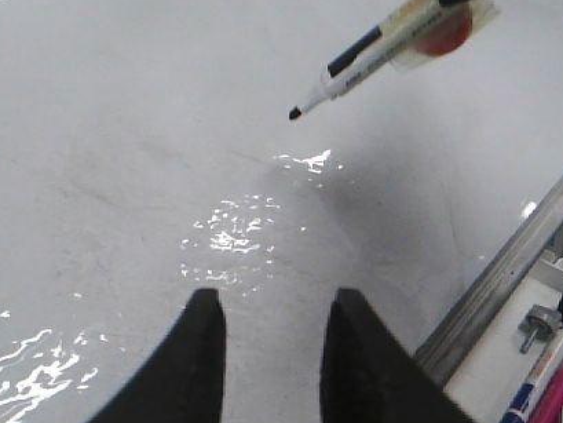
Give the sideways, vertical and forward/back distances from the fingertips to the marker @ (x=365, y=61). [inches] right 1.6 / up 0.1 / forward 7.3
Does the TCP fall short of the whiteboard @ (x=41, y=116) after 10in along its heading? no
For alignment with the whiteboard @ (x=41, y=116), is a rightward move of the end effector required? no
